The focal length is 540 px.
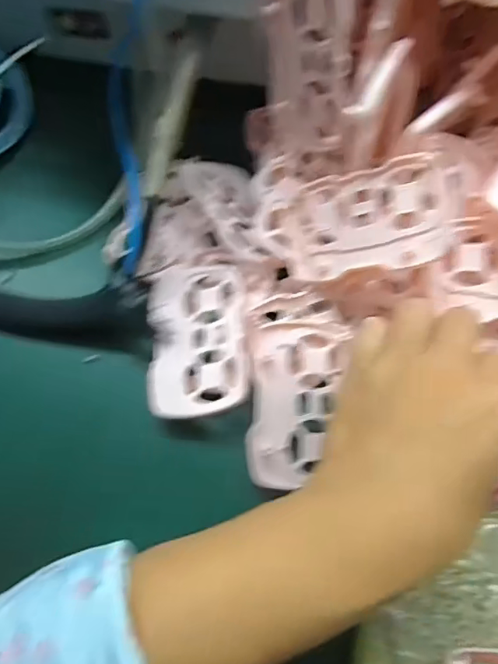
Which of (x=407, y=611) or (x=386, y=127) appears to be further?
(x=386, y=127)

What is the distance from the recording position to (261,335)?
29.2 centimetres

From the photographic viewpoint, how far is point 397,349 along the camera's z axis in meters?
0.22

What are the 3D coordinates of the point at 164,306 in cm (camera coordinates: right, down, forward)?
(-4.8, -1.3, 32.0)

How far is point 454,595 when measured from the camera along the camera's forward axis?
23.7 cm

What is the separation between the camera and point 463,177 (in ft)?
0.92

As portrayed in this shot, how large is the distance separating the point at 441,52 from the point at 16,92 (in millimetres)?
295

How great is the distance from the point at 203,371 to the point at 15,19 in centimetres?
28.6

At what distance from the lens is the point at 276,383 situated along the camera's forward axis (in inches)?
11.30

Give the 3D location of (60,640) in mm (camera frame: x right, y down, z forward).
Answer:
(-56, 93, 159)

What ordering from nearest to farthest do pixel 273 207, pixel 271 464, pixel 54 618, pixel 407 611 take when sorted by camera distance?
pixel 54 618 < pixel 407 611 < pixel 271 464 < pixel 273 207

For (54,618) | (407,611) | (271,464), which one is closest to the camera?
(54,618)

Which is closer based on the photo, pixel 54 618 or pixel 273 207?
pixel 54 618

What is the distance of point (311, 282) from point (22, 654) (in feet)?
0.68

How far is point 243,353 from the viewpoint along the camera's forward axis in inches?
11.53

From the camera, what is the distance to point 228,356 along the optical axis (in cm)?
29.8

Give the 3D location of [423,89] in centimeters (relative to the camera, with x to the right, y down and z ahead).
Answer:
(11.4, -15.4, 35.2)

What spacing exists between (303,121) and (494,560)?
25.7cm

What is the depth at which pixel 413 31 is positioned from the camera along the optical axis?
33.2cm

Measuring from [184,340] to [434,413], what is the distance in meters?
0.16

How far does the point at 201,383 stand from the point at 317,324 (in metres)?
0.07

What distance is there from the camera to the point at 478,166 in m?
0.28

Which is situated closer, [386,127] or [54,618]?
[54,618]
